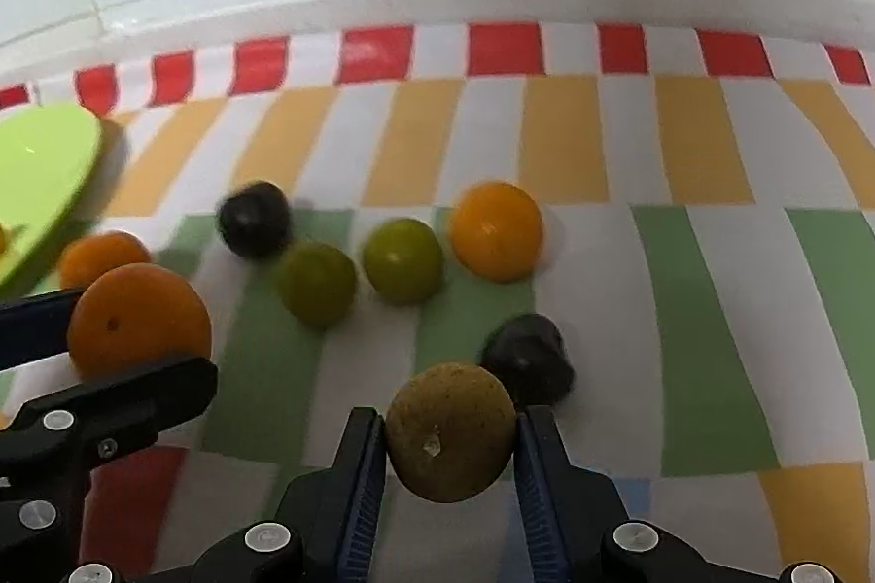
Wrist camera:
After exchanging the two side halves of this picture, would the left half contain the part of the green plate at pixel (21, 171)? no
Should a rope on the green plate at pixel (21, 171) be pulled leftwards to centre it in the frame? no
